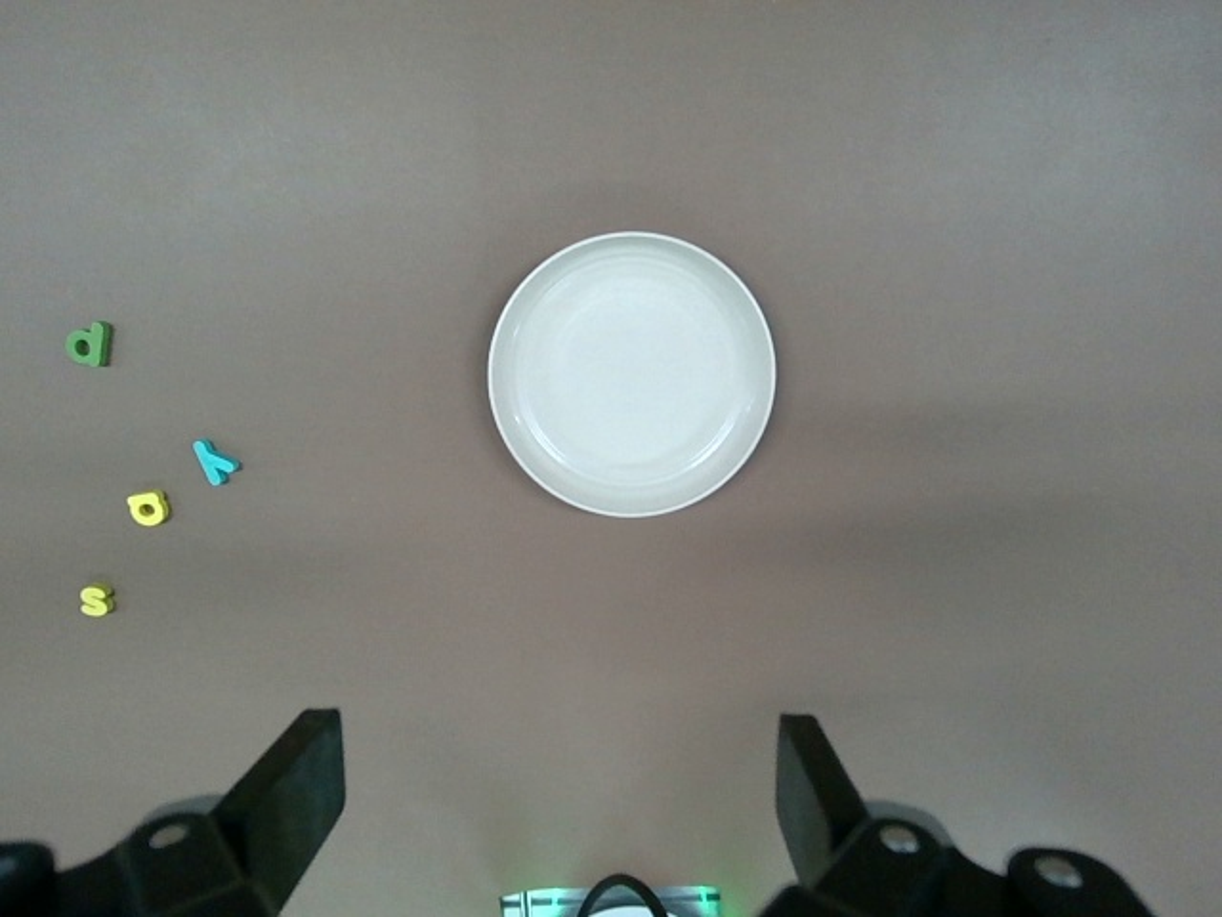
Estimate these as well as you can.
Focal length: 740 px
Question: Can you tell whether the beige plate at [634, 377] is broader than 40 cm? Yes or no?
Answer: no

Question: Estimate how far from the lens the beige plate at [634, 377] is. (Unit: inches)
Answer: 20.8

